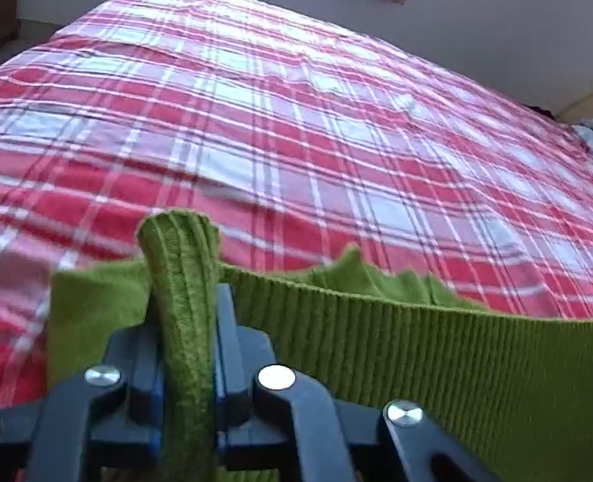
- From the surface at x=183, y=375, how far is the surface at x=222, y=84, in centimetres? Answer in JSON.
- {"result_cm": 45.5}
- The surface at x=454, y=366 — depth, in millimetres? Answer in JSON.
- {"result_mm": 185}
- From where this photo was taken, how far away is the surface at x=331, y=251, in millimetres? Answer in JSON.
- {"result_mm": 320}
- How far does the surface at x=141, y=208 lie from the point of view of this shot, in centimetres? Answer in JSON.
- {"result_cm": 26.3}
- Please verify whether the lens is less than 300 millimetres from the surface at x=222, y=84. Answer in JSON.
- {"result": false}
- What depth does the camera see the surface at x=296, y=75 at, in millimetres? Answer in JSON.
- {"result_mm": 627}
